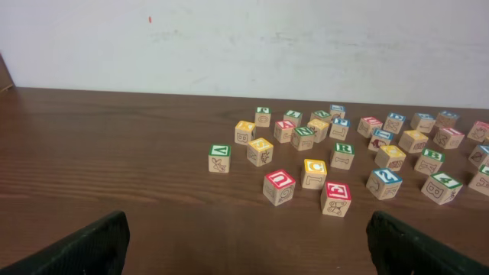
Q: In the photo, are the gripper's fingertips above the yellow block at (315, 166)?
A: No.
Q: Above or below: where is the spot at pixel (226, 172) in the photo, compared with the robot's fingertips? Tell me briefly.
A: The spot at pixel (226, 172) appears above the robot's fingertips in the photo.
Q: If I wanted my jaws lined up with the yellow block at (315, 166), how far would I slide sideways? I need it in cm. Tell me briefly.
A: 9.7 centimeters right, roughly.
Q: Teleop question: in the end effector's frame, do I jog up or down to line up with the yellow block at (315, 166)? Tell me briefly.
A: You'd move down.
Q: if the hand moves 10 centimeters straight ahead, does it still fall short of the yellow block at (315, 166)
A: Yes.
